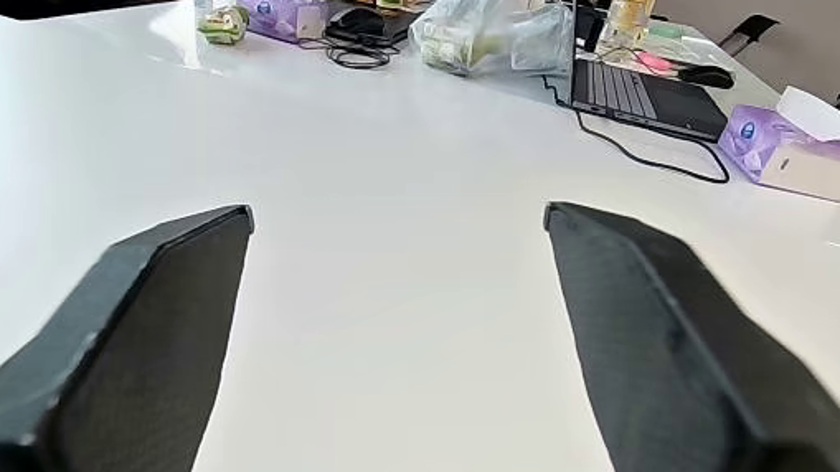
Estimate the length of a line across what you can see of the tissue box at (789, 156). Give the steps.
Real span ≈ 7.0 cm
Edge pixels: (776, 187), (802, 128)
Apparent span = √((802 − 776)² + (187 − 128)²) = 64 px
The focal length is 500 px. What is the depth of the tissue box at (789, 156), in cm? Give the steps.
Distance from the camera = focal length × real span ÷ apparent span = 500 × 7.0 ÷ 64 = 54.7 cm
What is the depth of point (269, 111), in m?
0.549
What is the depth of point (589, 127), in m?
0.660
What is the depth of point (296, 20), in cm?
77.9
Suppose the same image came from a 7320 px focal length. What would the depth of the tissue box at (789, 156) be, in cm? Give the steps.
Distance from the camera = focal length × real span ÷ apparent span = 7320 × 7.0 ÷ 64 = 800.6 cm
